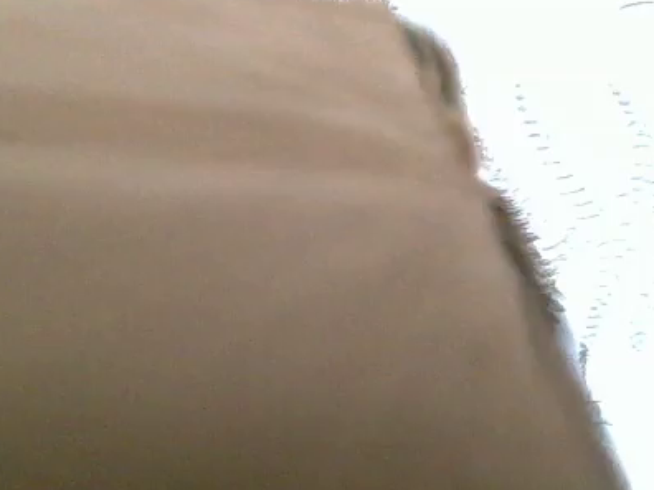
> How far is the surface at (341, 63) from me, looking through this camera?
Approx. 20.2 cm.
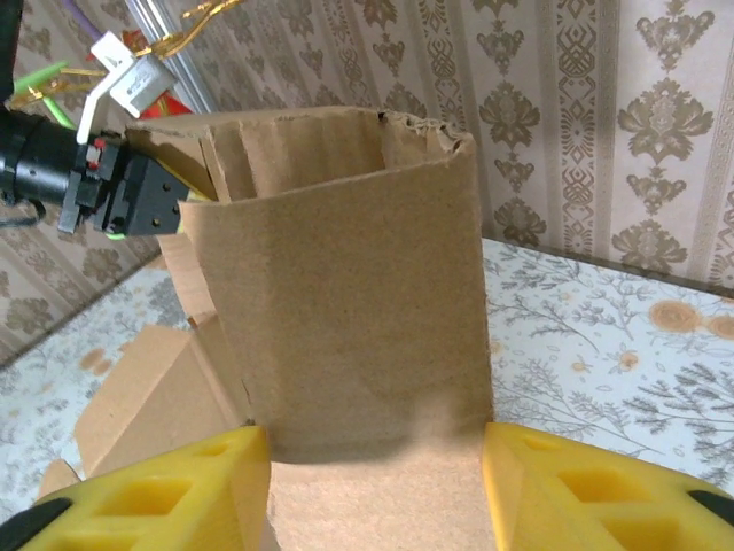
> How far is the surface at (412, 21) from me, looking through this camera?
Approx. 46.4 cm.
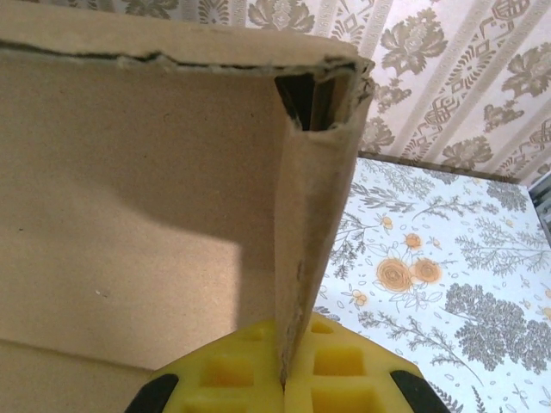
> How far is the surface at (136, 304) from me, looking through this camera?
Approx. 14.7 cm.
